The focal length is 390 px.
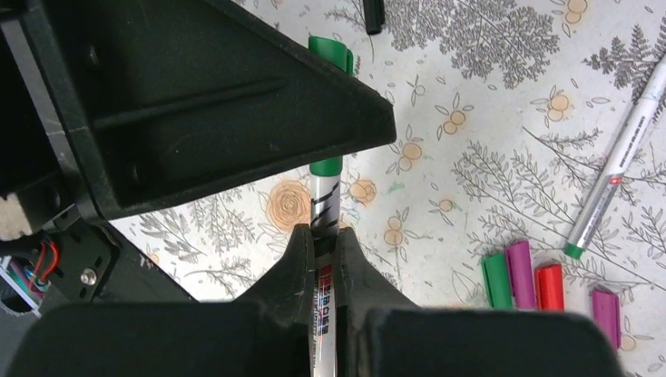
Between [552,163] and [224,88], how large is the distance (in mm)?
217

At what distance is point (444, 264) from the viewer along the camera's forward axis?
10.42 inches

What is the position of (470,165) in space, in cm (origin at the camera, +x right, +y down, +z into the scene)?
(9.0, -1.5, 25.8)

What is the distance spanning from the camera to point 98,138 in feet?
0.290

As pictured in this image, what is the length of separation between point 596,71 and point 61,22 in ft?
0.881

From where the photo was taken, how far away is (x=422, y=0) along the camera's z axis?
0.266m

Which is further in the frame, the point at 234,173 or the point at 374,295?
the point at 234,173

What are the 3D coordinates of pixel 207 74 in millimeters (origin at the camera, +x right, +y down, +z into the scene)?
(-33, -30, 101)

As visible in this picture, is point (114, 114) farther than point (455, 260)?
No

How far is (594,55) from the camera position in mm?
236

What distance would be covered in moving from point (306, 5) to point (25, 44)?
24.1 centimetres

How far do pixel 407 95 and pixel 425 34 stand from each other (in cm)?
4.3

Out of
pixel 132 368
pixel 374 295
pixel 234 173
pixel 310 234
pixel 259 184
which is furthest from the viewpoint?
pixel 259 184

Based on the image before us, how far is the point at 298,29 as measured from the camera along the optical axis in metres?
0.293

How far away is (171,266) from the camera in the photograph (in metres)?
0.331

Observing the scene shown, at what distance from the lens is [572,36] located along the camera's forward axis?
0.786 feet

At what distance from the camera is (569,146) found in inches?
9.49

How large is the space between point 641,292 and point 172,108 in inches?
10.68

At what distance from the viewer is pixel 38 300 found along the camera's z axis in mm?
378

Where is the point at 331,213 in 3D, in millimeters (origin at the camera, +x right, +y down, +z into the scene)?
(-1, 8, 132)

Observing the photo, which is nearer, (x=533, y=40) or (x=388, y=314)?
(x=388, y=314)

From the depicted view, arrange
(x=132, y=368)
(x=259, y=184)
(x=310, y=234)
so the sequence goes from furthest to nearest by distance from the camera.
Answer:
(x=259, y=184) > (x=310, y=234) > (x=132, y=368)

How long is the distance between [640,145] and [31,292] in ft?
1.691
